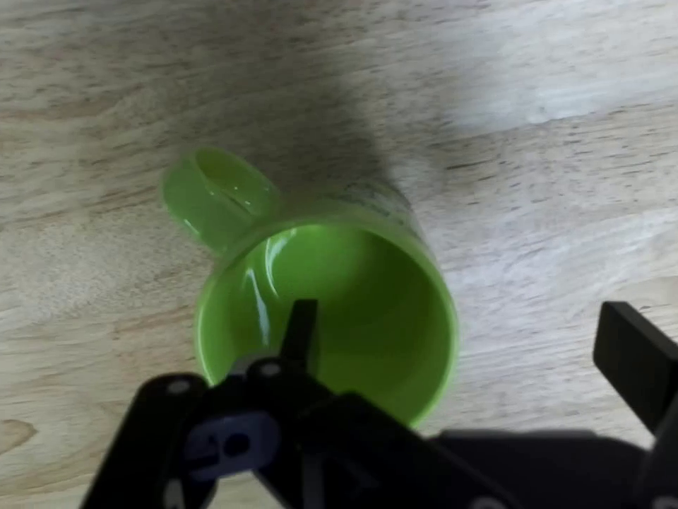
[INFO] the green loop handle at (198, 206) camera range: 17.1 centimetres
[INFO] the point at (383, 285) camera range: 25.1 centimetres
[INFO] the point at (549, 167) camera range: 23.9 centimetres
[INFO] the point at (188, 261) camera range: 26.3 centimetres
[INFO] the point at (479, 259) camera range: 25.4 centimetres
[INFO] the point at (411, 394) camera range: 18.4 centimetres
